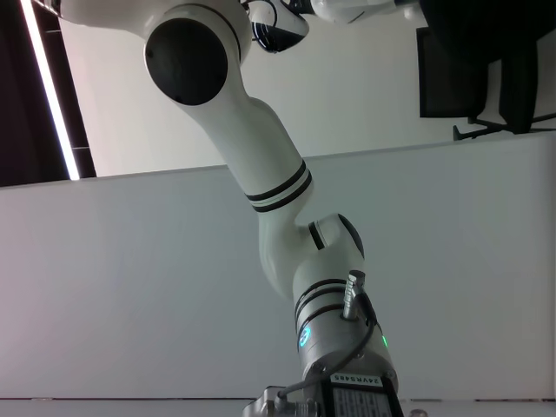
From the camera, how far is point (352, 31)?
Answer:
The camera is 262.6 cm from point (352, 31).
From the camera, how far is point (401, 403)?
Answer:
The camera is 83.9 cm from point (401, 403).
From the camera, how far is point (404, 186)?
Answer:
The camera is 75.0 cm from point (404, 186).
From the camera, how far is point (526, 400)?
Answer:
The camera is 80.8 cm from point (526, 400).
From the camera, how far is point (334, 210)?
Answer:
The camera is 77.9 cm from point (334, 210).
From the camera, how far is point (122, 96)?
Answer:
The camera is 319.1 cm from point (122, 96).
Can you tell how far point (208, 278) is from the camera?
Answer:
Around 85.0 cm.
